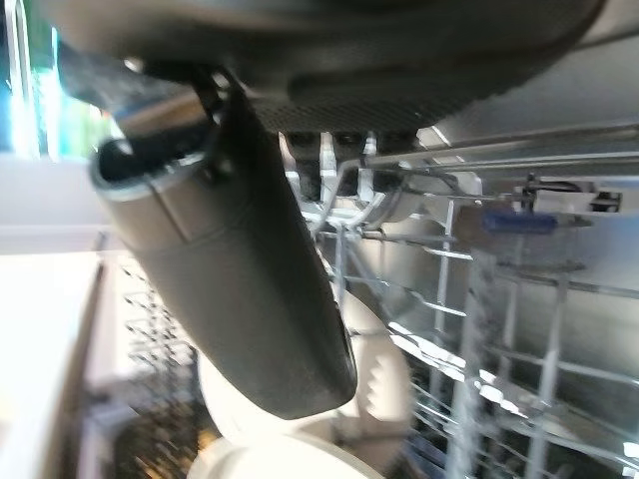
**Could you figure out which of pixel (x=622, y=118) and pixel (x=551, y=282) is farther away?**
pixel (x=551, y=282)

**Could you figure out which of pixel (x=386, y=77) and pixel (x=596, y=318) is farther away?**
pixel (x=596, y=318)

**What distance is pixel (x=412, y=104) from the camera at? I need it in millimetres. Digits only.**
70

**Distance from camera to pixel (x=270, y=82): does it exceed 30 mm?**
Yep

**How far does pixel (x=296, y=355) lie from the point of view of this shot? I need it in millimetres. Digits only.**
75

**Calculate the distance from pixel (x=296, y=355) to pixel (x=412, y=104). I need it in millimetres. Digits only.**
67

**Tell me how far it is between pixel (x=386, y=77) and pixel (x=270, y=82). I need it in millimetres. Digits only.**
24

